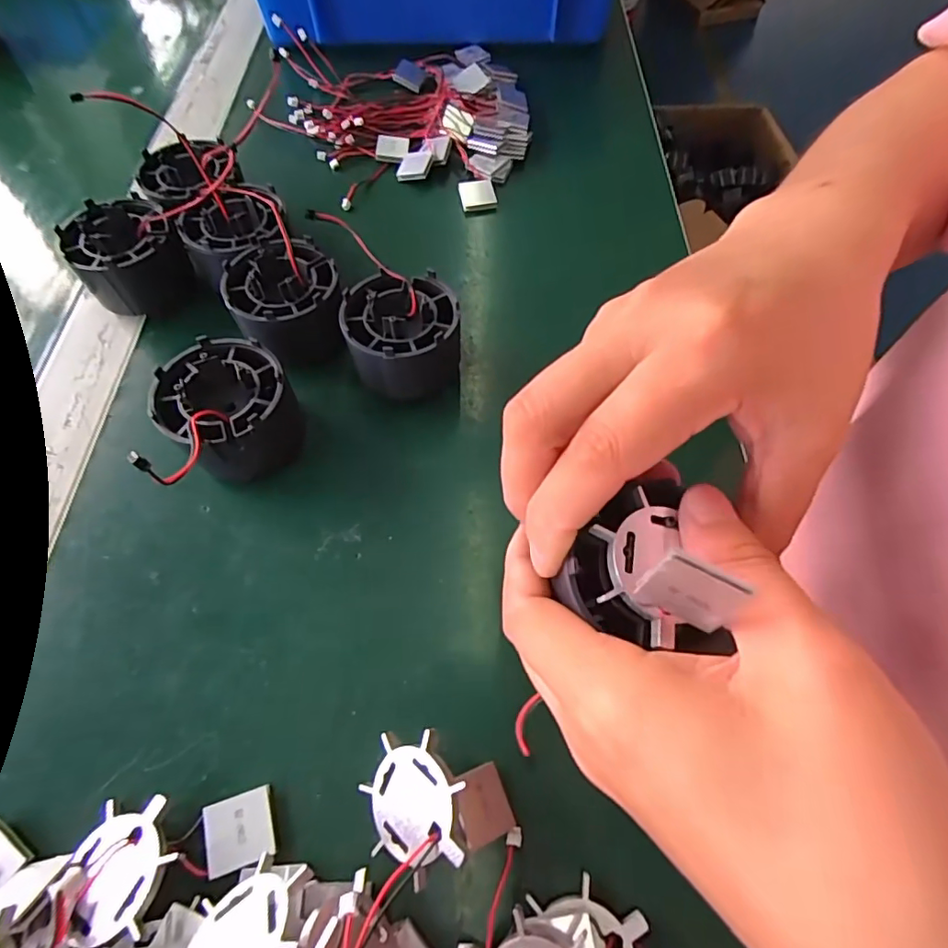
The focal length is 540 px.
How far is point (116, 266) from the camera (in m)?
0.25
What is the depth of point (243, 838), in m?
0.17
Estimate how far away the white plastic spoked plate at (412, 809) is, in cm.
16.6
